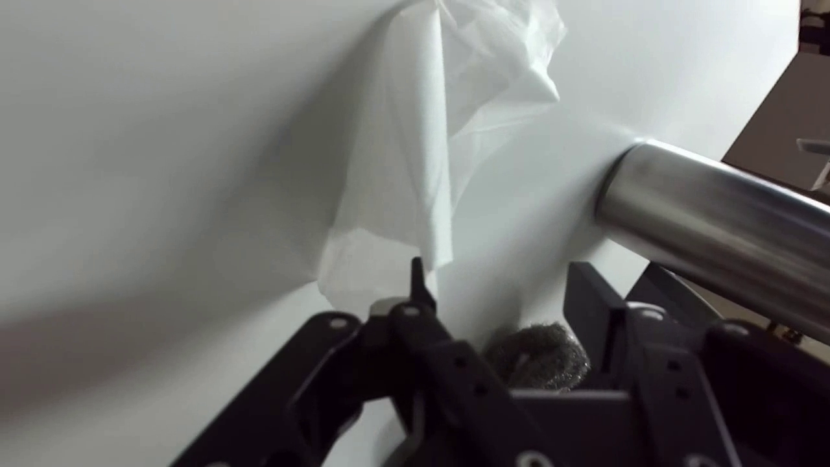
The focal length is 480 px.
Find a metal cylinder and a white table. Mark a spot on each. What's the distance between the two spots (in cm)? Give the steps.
Metal cylinder: pixel (720, 220), depth ≈ 34.2 cm
White table: pixel (162, 149), depth ≈ 17.7 cm
Difference in the image plane ≈ 31.3 cm
Depth difference = 34.2 − 17.7 = 16.5 cm
Straight-line distance = √(difference in the image plane² + depth difference²) = √(31.3² + 16.5²) = 35.4 cm
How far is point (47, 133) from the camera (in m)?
0.154
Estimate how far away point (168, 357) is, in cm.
22.2
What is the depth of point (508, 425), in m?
0.076
